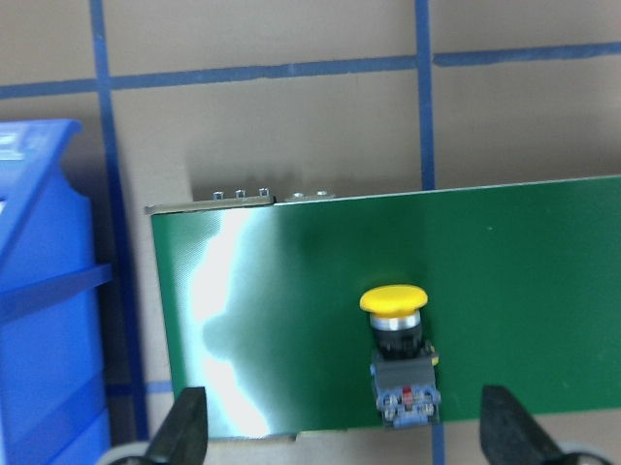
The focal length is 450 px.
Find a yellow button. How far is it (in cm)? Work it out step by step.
Position in the image: (393, 300)
Endpoints: (360, 301), (427, 301)
Apparent span = 427 - 360 = 67 px
Actual span ≈ 4.0 cm
Distance from the camera = focal length · actual span / apparent span = 450 · 4.0 / 67 = 26.9 cm
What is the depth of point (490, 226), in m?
0.275
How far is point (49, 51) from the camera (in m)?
0.336
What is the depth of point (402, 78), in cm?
33.5
